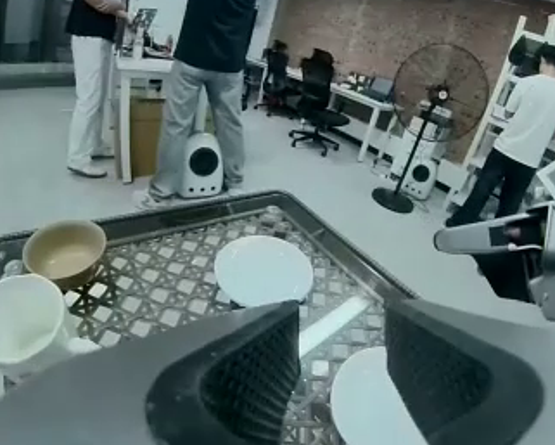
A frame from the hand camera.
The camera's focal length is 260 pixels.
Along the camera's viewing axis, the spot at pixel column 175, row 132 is 1.31 m out.
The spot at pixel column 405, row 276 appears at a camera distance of 1.49 m.
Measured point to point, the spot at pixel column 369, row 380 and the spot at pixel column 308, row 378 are 0.08 m apart.
